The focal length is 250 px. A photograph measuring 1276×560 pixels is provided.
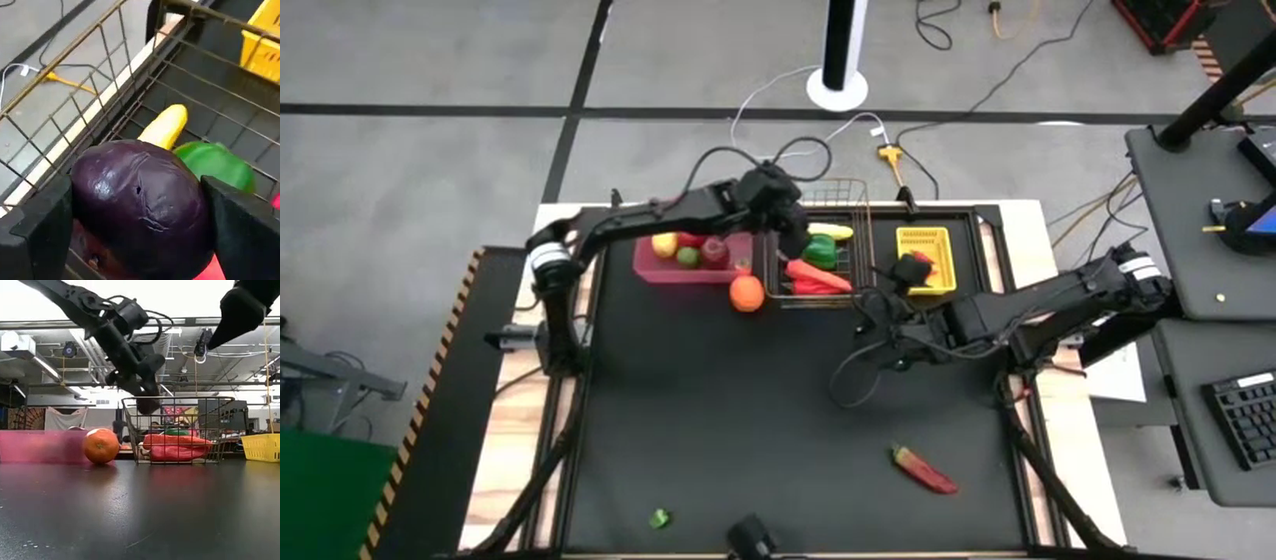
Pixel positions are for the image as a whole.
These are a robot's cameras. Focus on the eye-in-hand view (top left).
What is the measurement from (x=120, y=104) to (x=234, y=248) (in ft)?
0.754

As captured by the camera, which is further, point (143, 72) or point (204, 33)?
point (204, 33)

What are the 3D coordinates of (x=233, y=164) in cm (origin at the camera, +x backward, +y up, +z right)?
(-19.9, -1.9, 7.1)

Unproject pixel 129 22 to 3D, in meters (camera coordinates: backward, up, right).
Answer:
(-1.571, 0.734, -0.069)

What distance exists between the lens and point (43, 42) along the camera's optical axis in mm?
1547

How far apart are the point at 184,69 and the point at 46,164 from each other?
210 millimetres

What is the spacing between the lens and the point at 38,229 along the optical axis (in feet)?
0.210

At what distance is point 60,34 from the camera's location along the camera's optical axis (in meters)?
1.588

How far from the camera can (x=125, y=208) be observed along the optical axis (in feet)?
0.275

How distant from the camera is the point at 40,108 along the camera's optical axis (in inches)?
50.90

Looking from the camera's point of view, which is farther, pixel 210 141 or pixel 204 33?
pixel 204 33

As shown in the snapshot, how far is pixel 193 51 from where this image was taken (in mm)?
350

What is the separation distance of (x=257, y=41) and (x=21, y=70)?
1.432 metres

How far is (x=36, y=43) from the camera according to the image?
154.3 centimetres

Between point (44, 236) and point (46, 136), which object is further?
point (46, 136)

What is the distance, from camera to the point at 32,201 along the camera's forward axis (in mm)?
76

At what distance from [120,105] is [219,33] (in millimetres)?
186

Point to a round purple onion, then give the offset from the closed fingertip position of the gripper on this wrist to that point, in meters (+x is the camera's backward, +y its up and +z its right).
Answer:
(138, 203), offset (0.026, -0.001, 0.000)
